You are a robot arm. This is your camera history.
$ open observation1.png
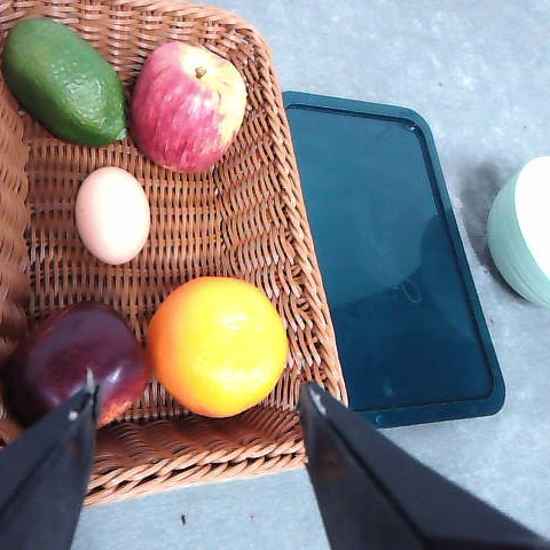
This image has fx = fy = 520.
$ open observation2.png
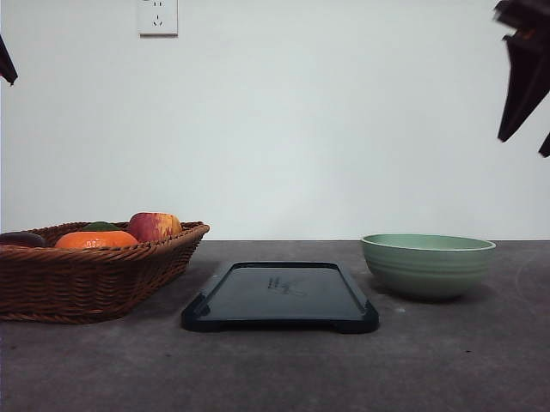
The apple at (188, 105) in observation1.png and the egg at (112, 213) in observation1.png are 77 millimeters apart.
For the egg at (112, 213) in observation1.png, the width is 43 millimeters.
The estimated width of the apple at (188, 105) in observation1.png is 68 millimeters.
